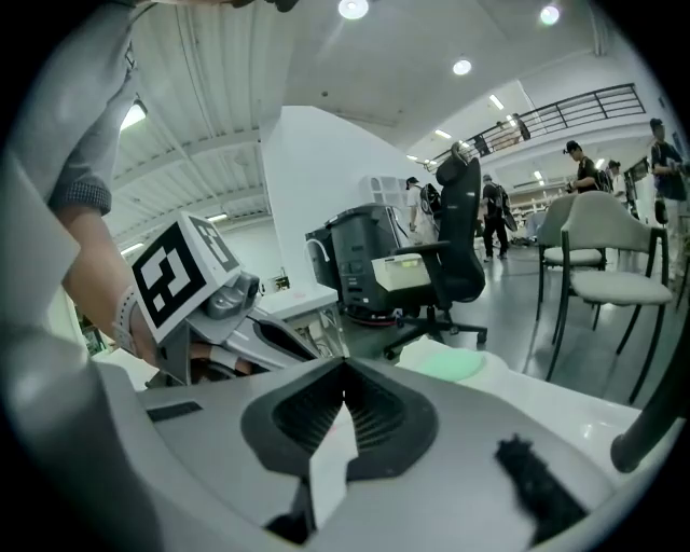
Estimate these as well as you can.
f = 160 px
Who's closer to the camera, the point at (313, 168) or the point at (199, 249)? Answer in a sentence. Between the point at (313, 168) and the point at (199, 249), the one more in the foreground is the point at (199, 249).
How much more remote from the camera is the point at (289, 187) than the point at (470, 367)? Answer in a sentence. Along the optical axis, the point at (289, 187) lies beyond the point at (470, 367) by 1.26 m.
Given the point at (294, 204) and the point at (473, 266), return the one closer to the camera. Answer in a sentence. Of the point at (294, 204) and the point at (473, 266), the one in front from the camera's view is the point at (473, 266).
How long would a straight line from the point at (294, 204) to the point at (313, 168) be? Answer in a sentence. The actual distance between the point at (294, 204) and the point at (313, 168) is close to 1.15 m.
